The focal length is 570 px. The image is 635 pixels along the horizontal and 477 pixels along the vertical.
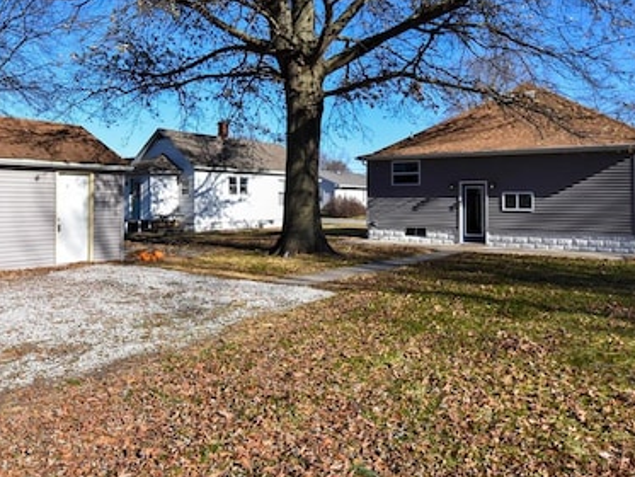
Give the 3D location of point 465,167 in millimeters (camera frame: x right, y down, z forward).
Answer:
(4893, -2390, 19485)

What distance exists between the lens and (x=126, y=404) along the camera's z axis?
4.87 meters

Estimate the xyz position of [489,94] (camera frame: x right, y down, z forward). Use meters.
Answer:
(4.03, -3.41, 13.70)

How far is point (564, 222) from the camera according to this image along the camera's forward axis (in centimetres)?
1816

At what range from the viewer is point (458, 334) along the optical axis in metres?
7.38

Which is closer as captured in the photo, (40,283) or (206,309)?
(206,309)

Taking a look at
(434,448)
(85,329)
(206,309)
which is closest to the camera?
(434,448)

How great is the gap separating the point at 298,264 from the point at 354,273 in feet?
4.94

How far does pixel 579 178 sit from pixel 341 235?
908cm

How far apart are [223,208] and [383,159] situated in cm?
1044

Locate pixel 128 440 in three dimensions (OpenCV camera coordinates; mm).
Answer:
(-1374, 1454, 4183)

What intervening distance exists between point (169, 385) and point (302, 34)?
1132 cm

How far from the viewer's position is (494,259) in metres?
15.9

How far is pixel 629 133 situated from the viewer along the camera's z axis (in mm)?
17676

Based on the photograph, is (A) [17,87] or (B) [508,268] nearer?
(B) [508,268]

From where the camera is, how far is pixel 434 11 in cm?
1237

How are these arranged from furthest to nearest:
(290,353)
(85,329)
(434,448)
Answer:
1. (85,329)
2. (290,353)
3. (434,448)

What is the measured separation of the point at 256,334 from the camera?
7.27 metres

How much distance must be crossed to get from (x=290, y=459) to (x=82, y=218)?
1202 cm

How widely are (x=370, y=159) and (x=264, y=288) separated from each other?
1137cm

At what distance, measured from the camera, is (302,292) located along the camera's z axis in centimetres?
1044

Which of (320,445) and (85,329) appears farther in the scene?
(85,329)

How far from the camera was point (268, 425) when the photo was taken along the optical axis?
4.47 metres
